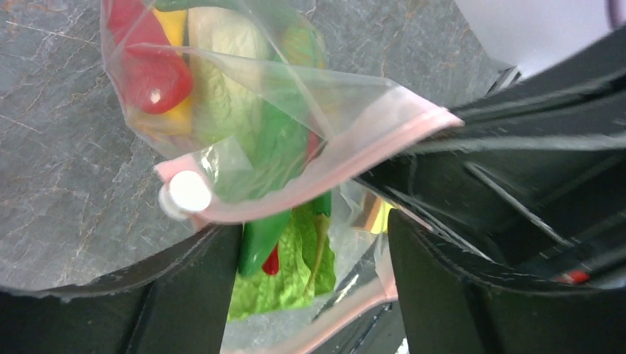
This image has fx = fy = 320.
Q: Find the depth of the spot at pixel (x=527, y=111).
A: About 10 centimeters.
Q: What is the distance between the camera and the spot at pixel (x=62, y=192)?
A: About 27 centimeters.
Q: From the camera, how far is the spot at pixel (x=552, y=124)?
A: About 9 centimeters.
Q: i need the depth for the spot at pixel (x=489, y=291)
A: About 6 centimeters.
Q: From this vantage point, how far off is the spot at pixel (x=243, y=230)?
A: About 14 centimeters.
